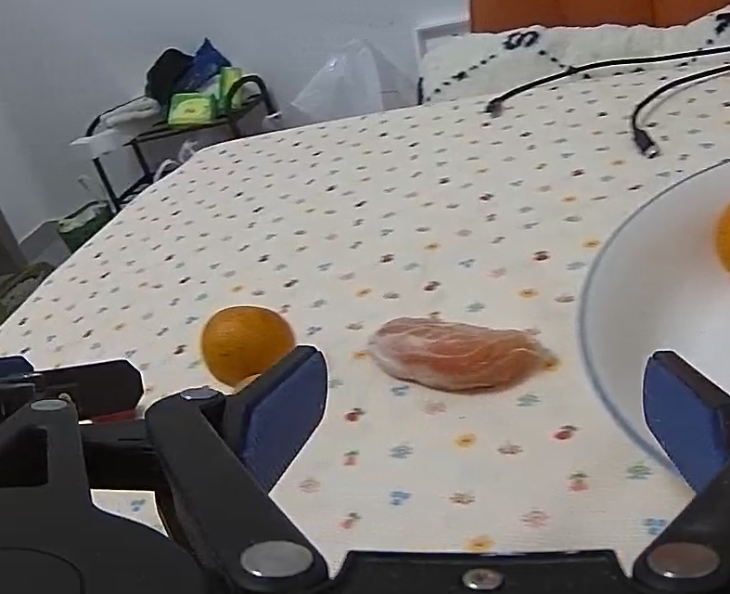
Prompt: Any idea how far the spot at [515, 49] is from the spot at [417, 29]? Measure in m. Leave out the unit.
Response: 1.0

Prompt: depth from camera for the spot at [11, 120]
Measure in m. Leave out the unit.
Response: 2.5

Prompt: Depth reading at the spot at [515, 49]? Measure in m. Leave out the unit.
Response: 0.8

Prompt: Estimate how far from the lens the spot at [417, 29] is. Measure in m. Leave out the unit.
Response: 1.8

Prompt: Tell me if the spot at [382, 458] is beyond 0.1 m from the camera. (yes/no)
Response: Yes

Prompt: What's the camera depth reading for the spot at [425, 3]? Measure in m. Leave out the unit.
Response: 1.7

